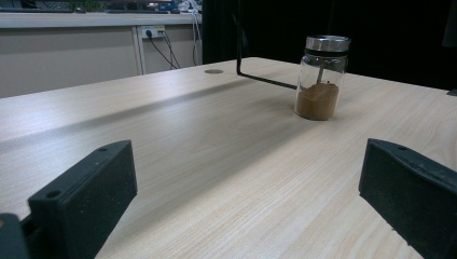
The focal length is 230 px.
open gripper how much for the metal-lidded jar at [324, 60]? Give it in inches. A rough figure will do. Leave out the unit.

2

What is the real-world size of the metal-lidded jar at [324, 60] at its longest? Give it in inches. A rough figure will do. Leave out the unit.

4

